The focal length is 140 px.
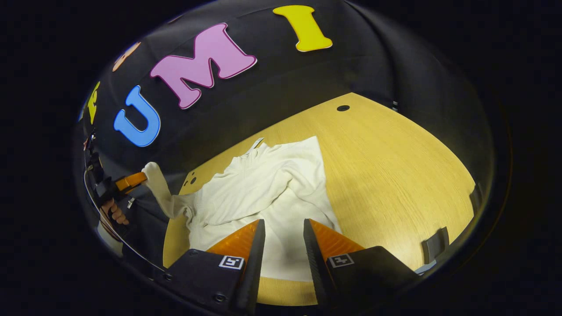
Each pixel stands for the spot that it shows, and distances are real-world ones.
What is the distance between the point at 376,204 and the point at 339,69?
609mm

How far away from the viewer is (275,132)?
23.94 inches

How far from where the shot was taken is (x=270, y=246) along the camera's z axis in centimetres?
23.6

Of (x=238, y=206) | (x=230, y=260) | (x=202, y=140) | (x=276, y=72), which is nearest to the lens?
(x=230, y=260)

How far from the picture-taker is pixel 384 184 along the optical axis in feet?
0.751

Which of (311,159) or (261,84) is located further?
(261,84)

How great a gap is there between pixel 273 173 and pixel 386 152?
30.8 centimetres

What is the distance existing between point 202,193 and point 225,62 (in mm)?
592

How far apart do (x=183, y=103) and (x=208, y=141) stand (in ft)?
0.856

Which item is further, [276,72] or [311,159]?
[276,72]

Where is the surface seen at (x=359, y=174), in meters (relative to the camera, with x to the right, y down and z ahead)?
(0.173, 0.032, 0.281)

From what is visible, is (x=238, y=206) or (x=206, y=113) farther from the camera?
(x=206, y=113)

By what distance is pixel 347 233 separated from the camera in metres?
0.200

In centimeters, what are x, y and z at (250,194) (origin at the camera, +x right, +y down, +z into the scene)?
(-8.5, 10.2, 36.5)

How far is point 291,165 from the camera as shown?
0.363 m

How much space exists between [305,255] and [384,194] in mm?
197

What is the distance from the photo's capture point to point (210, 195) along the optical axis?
470mm

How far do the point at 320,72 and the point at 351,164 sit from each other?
459mm

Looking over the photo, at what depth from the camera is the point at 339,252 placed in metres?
0.075

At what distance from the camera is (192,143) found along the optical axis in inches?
23.59

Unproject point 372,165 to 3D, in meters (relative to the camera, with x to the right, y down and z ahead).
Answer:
(0.209, 0.011, 0.276)

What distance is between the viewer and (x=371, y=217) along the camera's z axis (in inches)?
7.83

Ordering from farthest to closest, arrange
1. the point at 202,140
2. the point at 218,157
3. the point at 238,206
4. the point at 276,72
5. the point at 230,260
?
the point at 218,157 → the point at 202,140 → the point at 276,72 → the point at 238,206 → the point at 230,260
